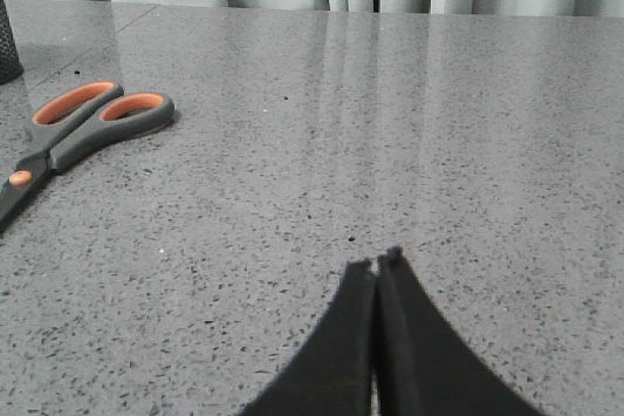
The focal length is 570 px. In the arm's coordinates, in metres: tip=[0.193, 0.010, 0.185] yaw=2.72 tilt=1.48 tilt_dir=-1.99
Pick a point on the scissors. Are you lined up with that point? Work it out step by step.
Scissors: pixel (82, 128)
Spot straight below the gripper: below the picture
Offset right in the picture ~ -0.173 m
Offset up in the picture ~ 0.220 m
Picture right, in the arm's axes = (cos(yaw), sin(yaw)) = (cos(2.72), sin(2.72)) = (-0.912, 0.409)
Picture up, in the arm's axes = (-sin(yaw), cos(yaw)) = (-0.409, -0.912)
Move = offset right * picture right + offset up * picture up = -0.173 * (-0.912, 0.409) + 0.220 * (-0.409, -0.912) = (0.068, -0.271) m
Goal = tip + move = (0.193, 0.010) + (0.068, -0.271) = (0.261, -0.261) m
Distance to move = sqrt(0.068**2 + (-0.271)**2) = 0.279 m
Lined up (within 0.02 m)? 0.279 >= 0.02, so no
